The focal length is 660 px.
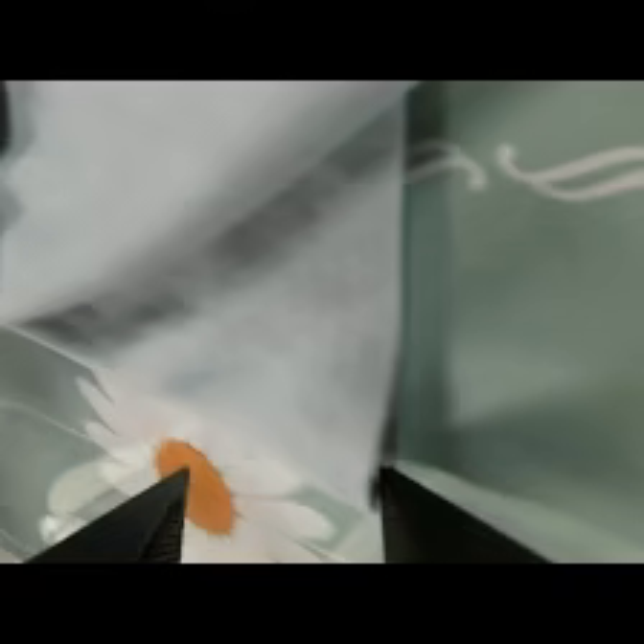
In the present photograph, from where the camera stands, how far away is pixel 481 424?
0.139 m

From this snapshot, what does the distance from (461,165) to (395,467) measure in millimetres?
77

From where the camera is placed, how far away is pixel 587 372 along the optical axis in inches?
4.66

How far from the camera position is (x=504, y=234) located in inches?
4.66

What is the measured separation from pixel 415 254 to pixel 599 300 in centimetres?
3.6

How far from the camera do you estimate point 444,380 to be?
0.463 feet

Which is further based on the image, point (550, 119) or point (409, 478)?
point (409, 478)

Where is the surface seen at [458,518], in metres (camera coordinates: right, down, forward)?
(0.041, 0.036, 0.149)

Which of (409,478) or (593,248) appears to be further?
(409,478)

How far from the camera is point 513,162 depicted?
0.112 m

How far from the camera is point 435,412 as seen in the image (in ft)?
0.481

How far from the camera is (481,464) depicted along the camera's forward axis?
0.473 ft

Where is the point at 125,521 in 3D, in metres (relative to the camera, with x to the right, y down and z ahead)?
(-0.035, 0.037, 0.150)

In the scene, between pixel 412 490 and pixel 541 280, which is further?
pixel 412 490

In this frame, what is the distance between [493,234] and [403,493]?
70 millimetres

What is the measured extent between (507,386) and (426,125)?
0.053m

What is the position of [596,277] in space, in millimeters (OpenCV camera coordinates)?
(53, -14, 111)

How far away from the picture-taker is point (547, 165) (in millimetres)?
109

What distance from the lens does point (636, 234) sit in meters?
0.105
